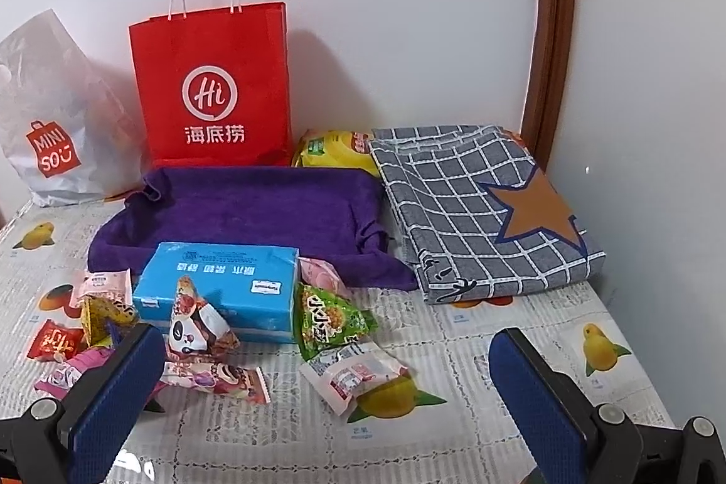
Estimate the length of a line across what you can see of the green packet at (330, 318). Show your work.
Physical span ≈ 5.6 cm
Edges: (318, 288), (341, 344)
Span in the image = √((341 − 318)² + (344 − 288)²) = 61 px
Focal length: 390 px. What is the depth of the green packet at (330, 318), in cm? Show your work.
Distance from the camera = focal length × physical span ÷ span in the image = 390 × 5.6 ÷ 61 = 35.8 cm
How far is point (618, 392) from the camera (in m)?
0.278
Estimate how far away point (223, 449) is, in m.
0.260
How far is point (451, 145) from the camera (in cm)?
60.1
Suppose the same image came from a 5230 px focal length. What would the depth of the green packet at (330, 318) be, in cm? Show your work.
Distance from the camera = focal length × physical span ÷ span in the image = 5230 × 5.6 ÷ 61 = 480.1 cm
